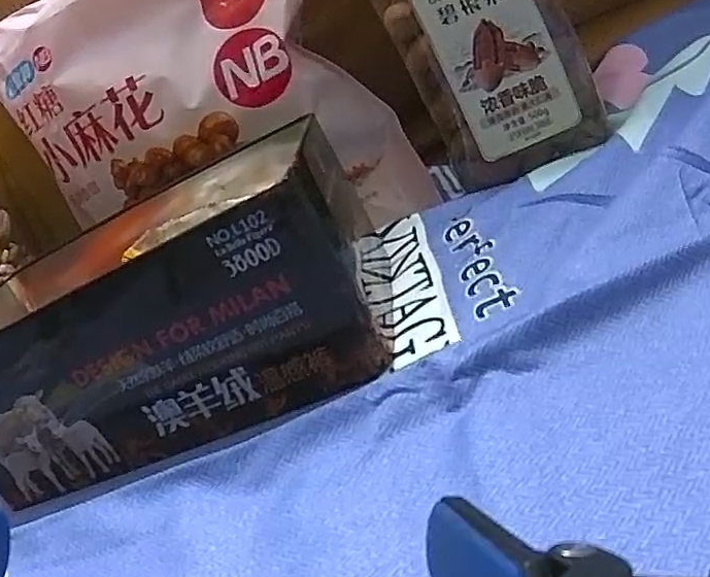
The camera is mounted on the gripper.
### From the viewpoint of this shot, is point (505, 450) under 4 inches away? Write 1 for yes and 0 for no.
0

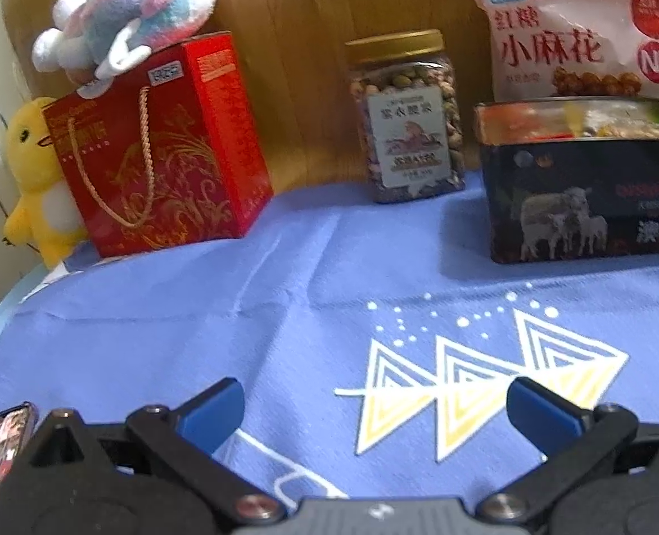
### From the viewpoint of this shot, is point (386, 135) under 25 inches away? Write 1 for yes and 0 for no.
1

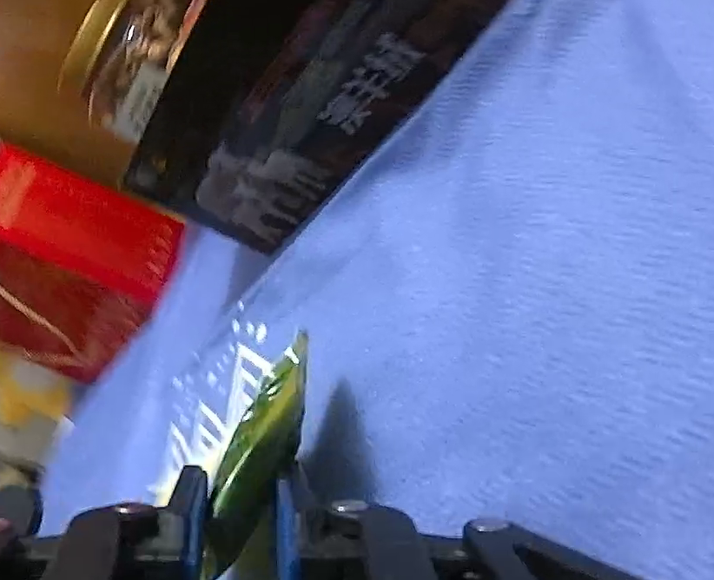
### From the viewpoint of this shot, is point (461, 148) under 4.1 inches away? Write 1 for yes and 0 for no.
0

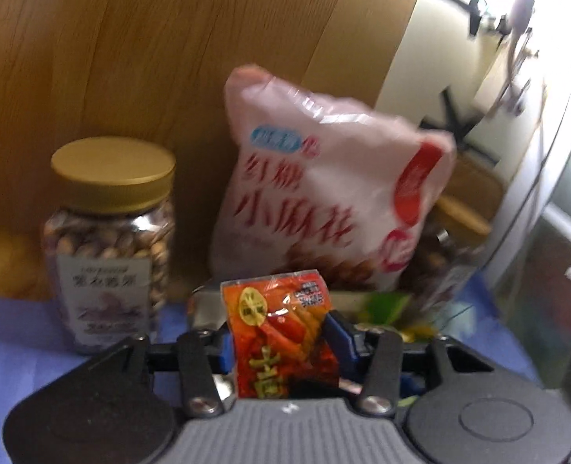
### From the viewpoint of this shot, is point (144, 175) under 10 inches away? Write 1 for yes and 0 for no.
1

